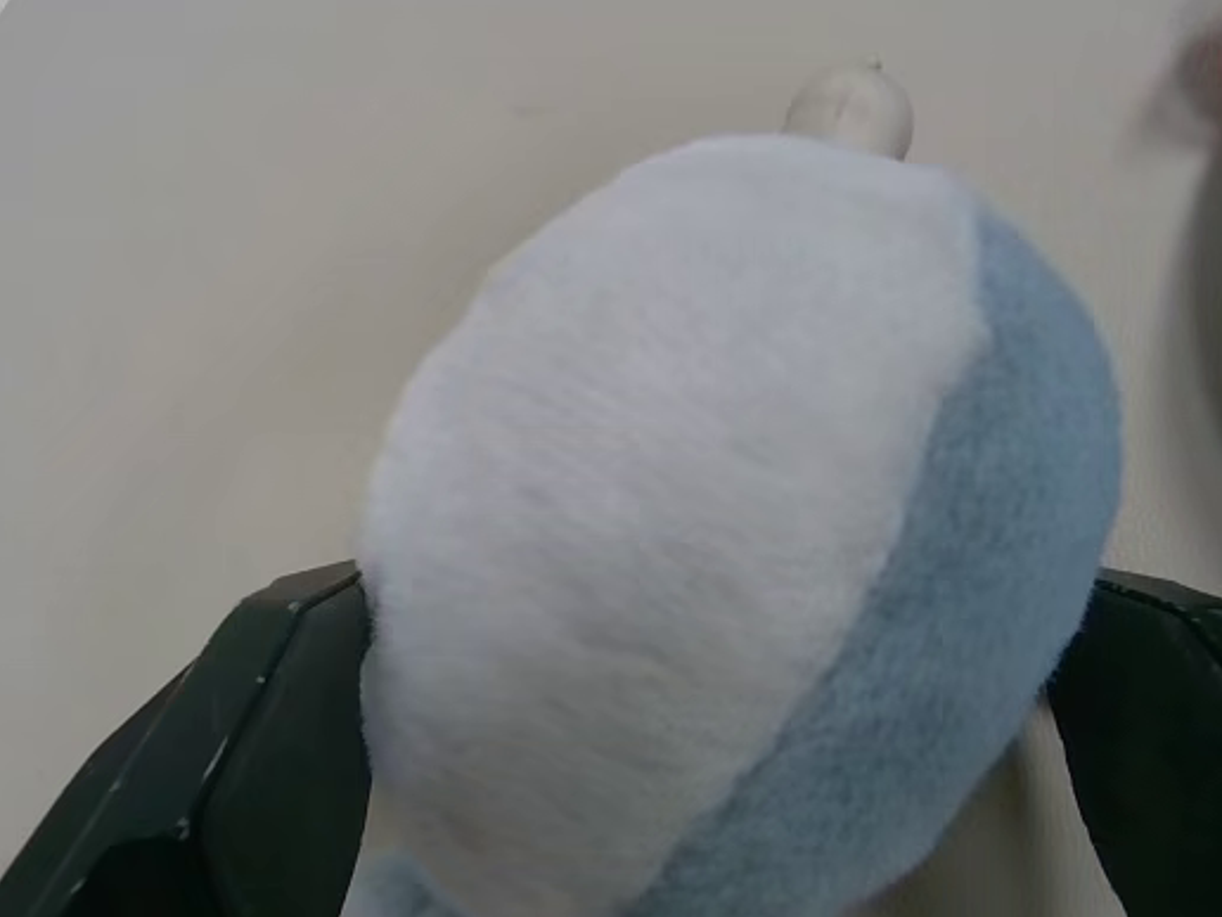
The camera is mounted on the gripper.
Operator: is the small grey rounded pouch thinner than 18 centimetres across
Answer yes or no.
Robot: yes
